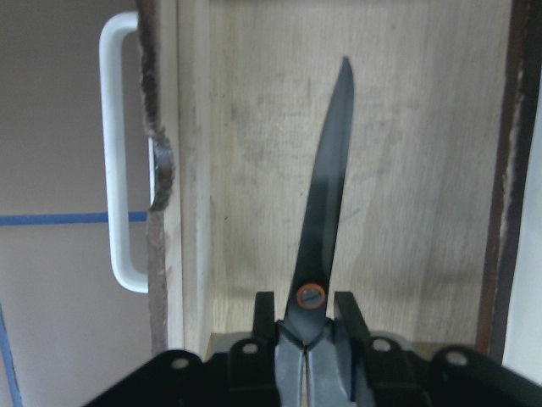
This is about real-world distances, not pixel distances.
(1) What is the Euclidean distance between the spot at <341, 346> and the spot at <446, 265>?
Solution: 0.156 metres
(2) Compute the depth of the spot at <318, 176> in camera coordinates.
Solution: 0.138 metres
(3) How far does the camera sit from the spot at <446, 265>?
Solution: 0.269 metres
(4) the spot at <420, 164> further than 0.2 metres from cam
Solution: Yes
